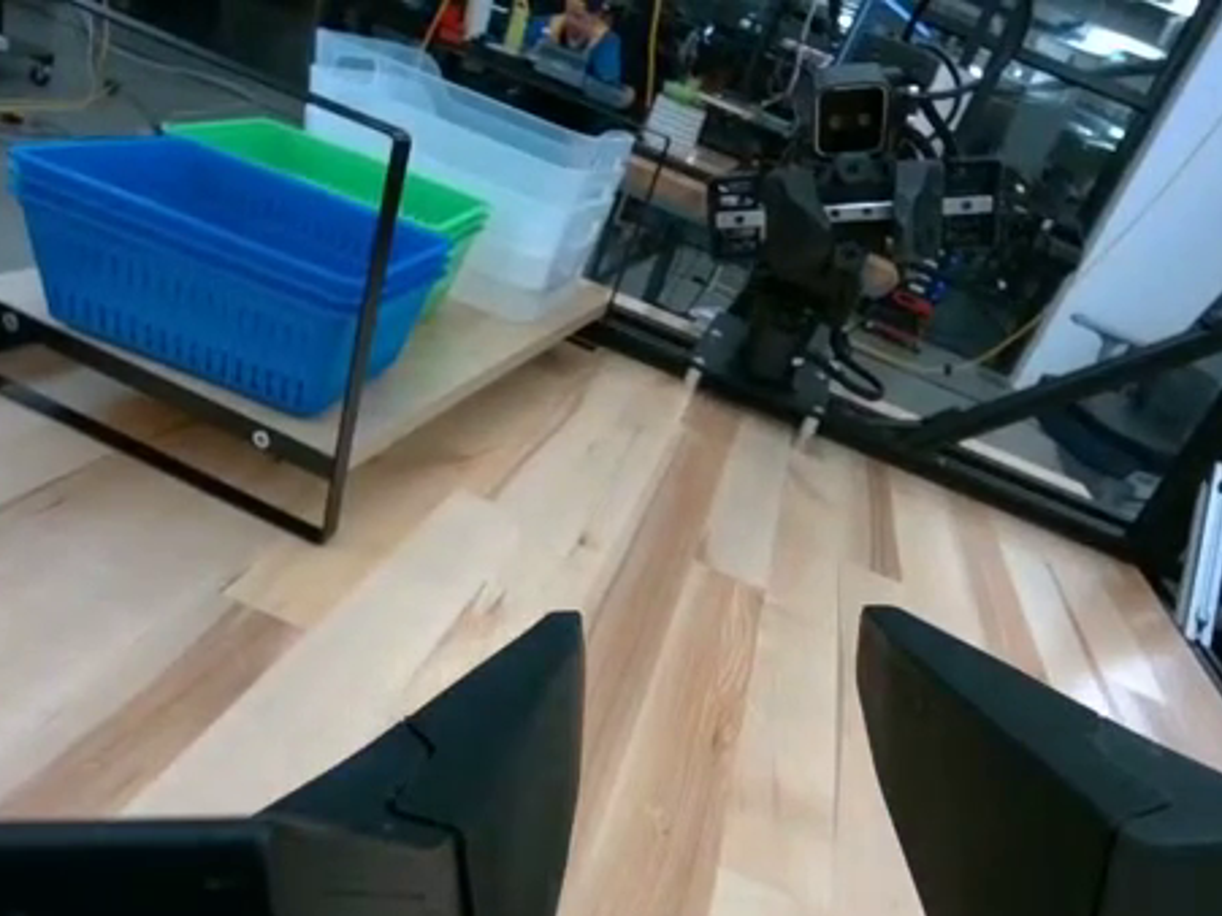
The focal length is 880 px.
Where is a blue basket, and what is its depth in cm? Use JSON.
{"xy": [201, 253], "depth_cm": 34.8}
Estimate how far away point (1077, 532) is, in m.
0.77
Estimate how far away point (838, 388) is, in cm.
80.8
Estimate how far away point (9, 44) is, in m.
3.75
